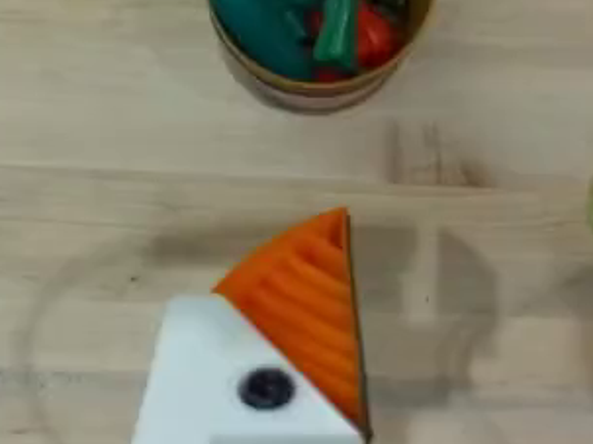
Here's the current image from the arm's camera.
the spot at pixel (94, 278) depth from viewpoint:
501 mm.
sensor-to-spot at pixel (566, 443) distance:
499 mm.
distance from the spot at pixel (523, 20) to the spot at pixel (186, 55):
251 mm.
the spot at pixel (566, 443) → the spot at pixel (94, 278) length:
353 mm.
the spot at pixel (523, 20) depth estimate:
529 mm.
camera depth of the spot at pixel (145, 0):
521 mm.
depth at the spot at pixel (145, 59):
517 mm.
